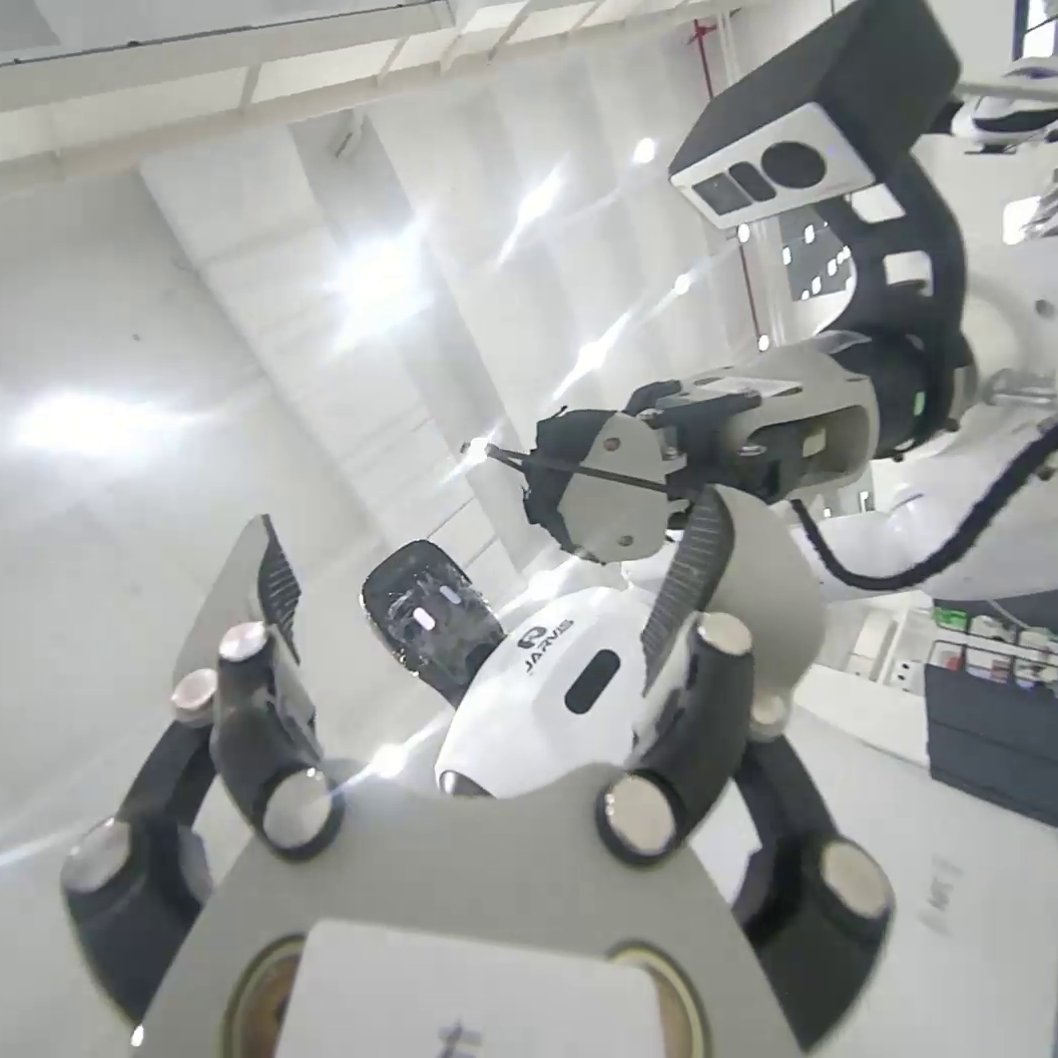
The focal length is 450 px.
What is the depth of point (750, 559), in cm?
8.4
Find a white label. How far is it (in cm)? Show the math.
Pixel: (375, 990)
Endpoints: (294, 989), (654, 989)
Size in the image = 654 - 294 = 360 px
Real size ≈ 3.6 cm
Distance from the camera = focal length * real size / size in the image = 450 * 3.6 / 360 = 4.5 cm
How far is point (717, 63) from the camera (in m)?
6.65
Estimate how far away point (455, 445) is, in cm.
505.9
